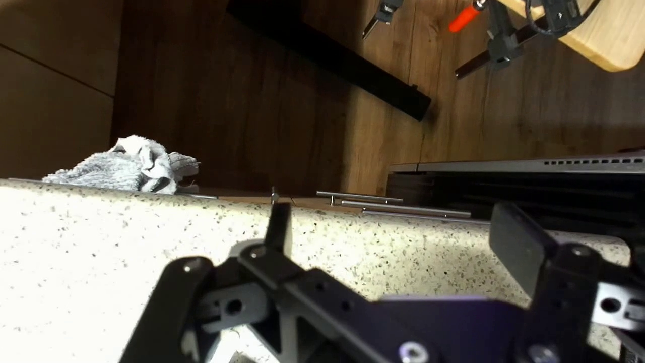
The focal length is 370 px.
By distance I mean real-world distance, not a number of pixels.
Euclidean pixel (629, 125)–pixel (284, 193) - 50.6 in
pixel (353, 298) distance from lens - 3.5 in
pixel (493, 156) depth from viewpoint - 50.3 in
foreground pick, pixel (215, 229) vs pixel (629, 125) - pixel (215, 229)
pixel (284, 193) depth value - 46.0 in
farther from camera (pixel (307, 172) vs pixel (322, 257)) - pixel (307, 172)
